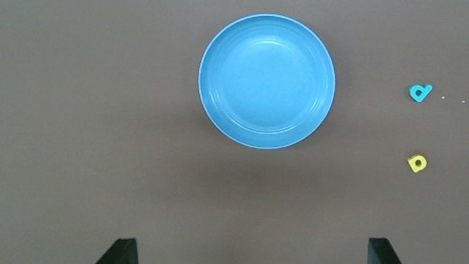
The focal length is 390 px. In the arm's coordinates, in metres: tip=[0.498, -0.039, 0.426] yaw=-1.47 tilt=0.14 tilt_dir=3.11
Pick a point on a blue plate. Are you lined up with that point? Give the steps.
Blue plate: at (268, 80)
Spot straight below the gripper: (276, 77)
Error right in the picture ≈ -0.012 m
Error up in the picture ≈ -0.004 m
Picture right, in the arm's axes = (cos(yaw), sin(yaw)) = (cos(-1.47), sin(-1.47)) = (0.101, -0.995)
Picture up, in the arm's axes = (-sin(yaw), cos(yaw)) = (0.995, 0.101)
Move = error right × picture right + error up × picture up = -0.012 × (0.101, -0.995) + (-0.004) × (0.995, 0.101) = (-0.005, 0.012) m
Goal = tip + move = (0.498, -0.039) + (-0.005, 0.012) = (0.493, -0.027) m
Distance to move = √((-0.005)² + 0.012²) = 0.013 m
Lined up (within 0.02 m)? 0.013 < 0.02, so yes
